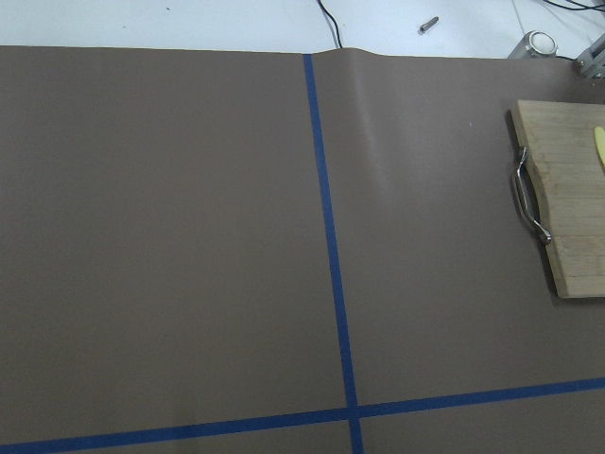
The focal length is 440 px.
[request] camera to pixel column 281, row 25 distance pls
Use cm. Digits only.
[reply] 66.6
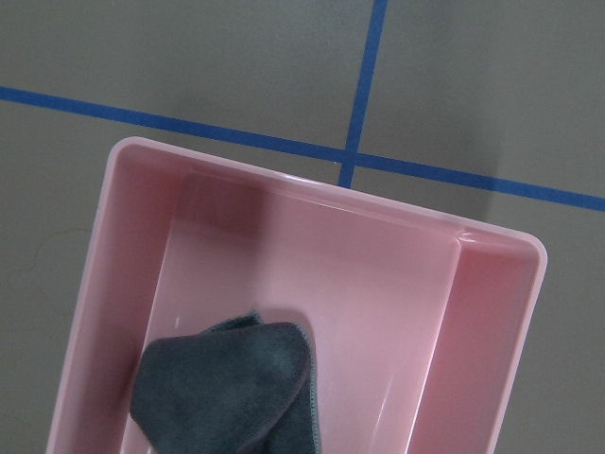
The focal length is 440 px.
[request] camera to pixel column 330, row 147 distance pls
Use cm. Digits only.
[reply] 33.8
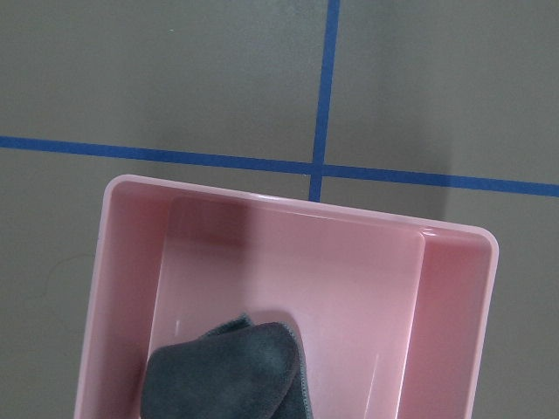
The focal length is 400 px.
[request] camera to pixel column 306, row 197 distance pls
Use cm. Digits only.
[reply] 35.1
